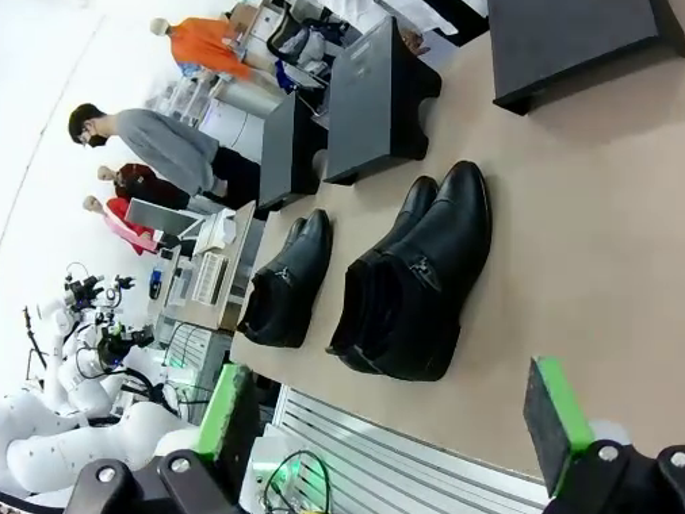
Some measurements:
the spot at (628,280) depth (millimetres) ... 374
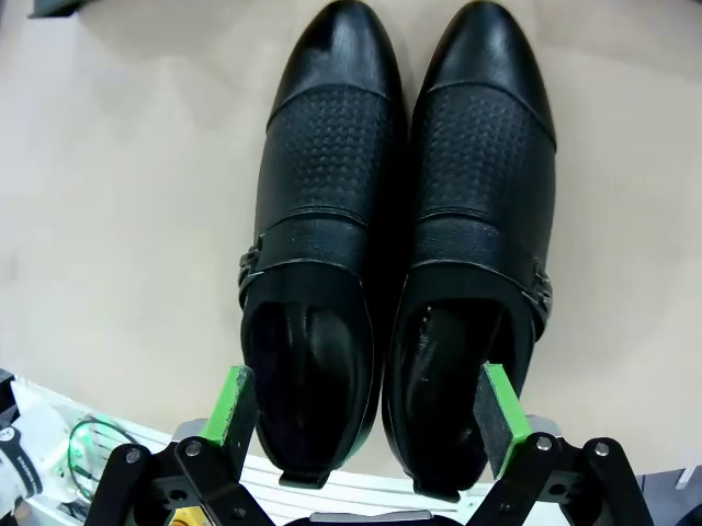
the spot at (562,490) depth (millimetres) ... 89
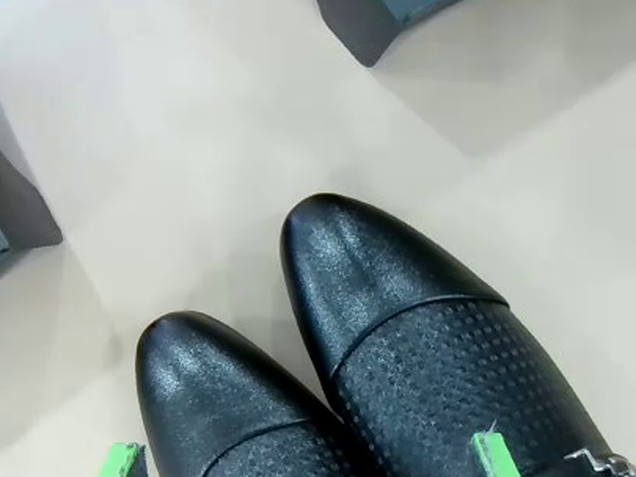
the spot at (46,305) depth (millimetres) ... 272
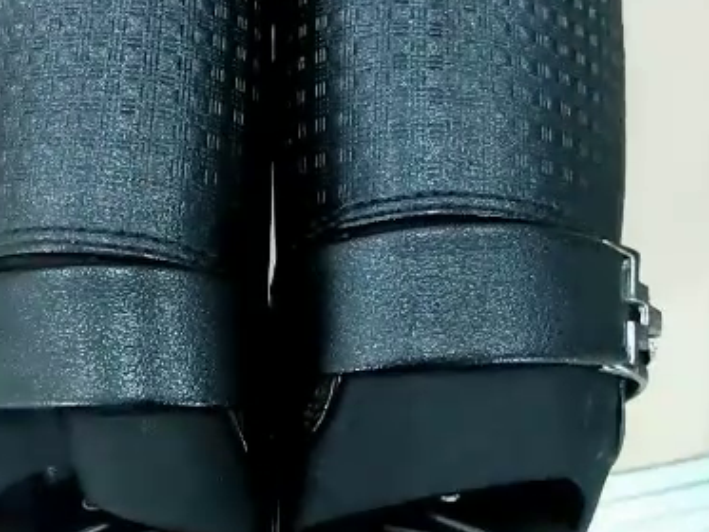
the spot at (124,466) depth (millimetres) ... 90
